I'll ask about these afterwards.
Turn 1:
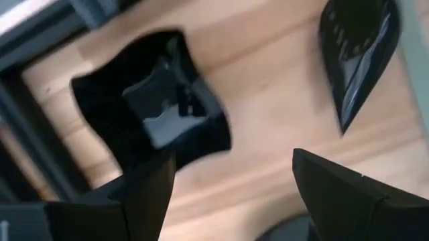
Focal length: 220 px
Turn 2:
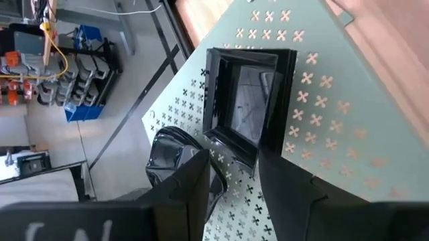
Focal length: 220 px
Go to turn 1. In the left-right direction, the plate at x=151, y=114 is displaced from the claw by 6 centimeters to the left.
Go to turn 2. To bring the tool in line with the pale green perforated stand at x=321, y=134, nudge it right.
